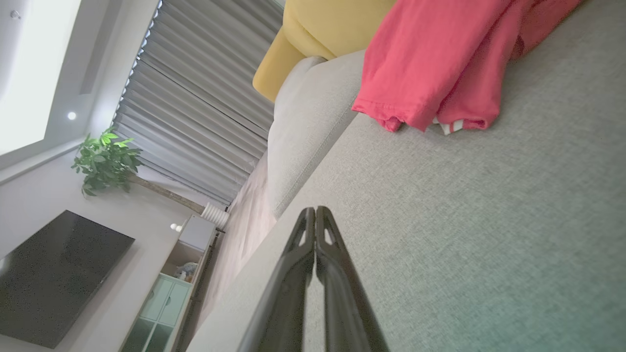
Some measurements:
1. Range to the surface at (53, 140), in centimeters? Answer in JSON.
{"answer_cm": 275.8}
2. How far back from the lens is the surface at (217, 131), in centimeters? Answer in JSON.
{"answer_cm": 354.5}
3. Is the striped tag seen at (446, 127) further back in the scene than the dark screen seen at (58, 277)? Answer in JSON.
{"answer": false}
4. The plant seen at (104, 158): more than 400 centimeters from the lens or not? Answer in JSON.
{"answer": false}
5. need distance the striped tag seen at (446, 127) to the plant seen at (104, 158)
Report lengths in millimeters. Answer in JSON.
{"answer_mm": 3578}
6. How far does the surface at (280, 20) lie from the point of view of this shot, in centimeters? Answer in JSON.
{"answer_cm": 295.1}
